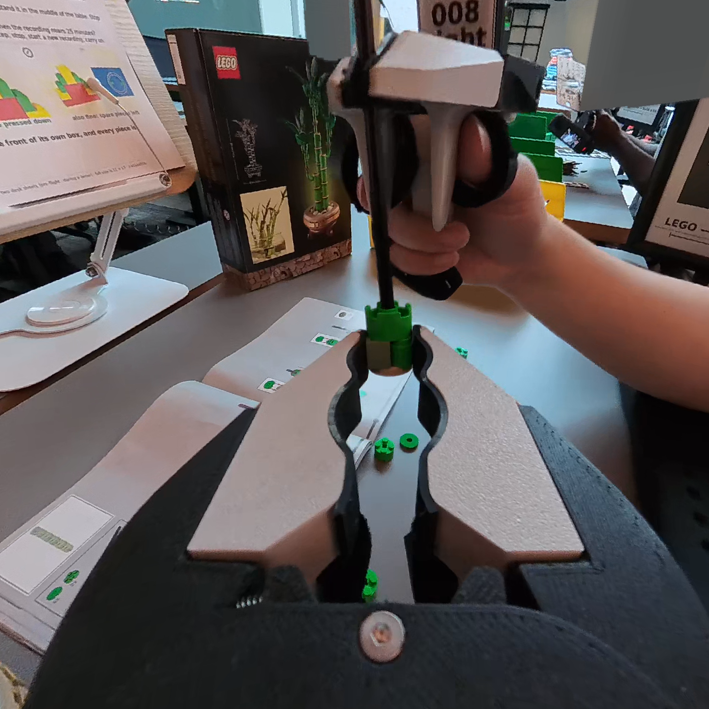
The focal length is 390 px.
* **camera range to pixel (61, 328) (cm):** 44.2
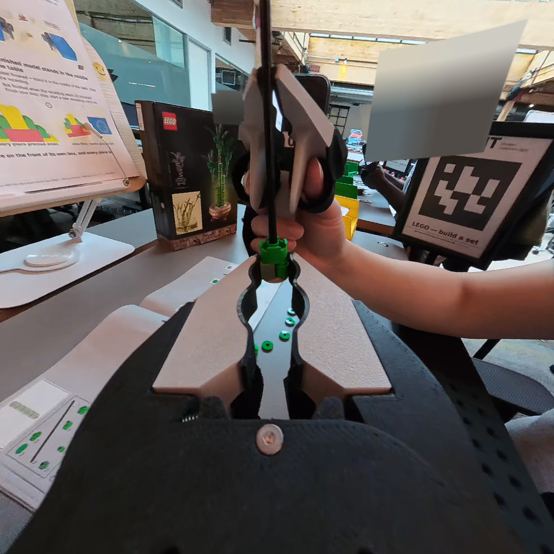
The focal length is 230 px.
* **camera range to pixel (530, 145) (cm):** 46.4
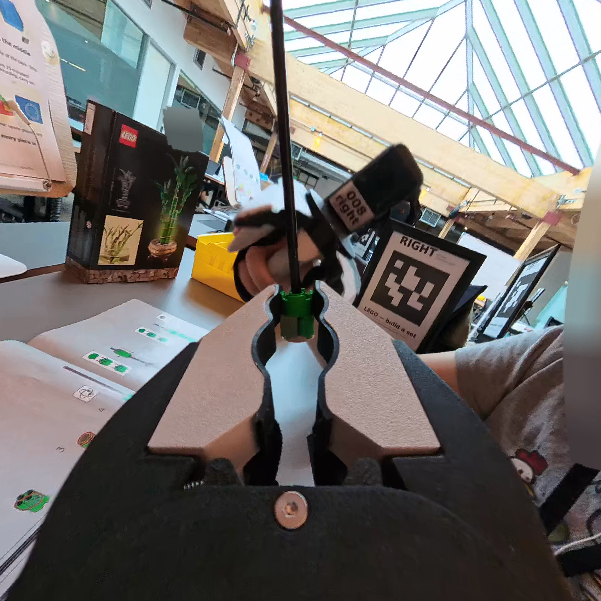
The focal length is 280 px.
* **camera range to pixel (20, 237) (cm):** 51.4
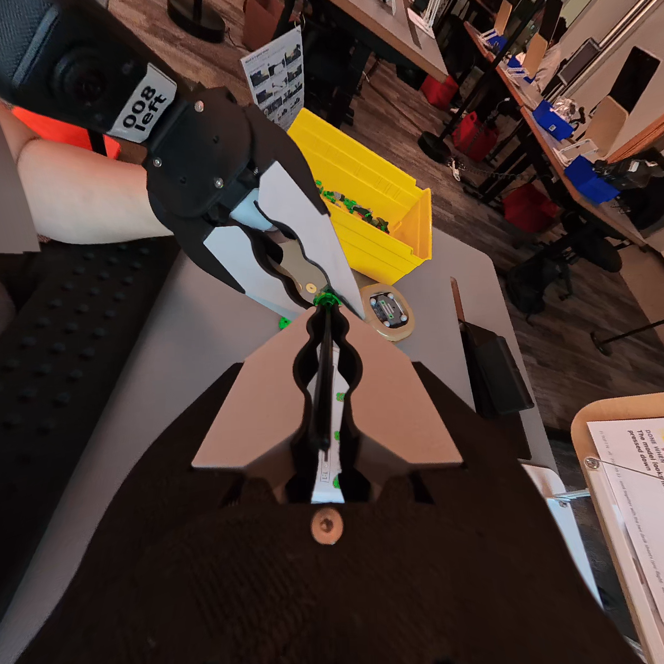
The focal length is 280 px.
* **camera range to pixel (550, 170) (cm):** 195.3
